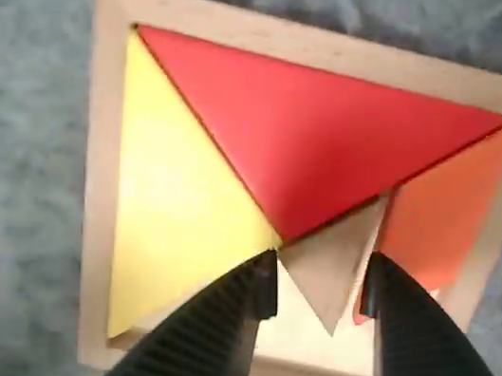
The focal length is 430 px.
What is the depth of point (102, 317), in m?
0.14
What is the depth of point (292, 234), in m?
0.12
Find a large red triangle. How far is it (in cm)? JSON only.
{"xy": [313, 150], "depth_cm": 11.6}
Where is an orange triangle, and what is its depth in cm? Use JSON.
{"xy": [446, 216], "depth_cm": 12.2}
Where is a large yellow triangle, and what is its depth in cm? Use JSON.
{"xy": [172, 216], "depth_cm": 12.6}
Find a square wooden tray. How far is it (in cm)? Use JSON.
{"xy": [313, 47], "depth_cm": 10.8}
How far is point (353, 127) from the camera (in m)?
0.11
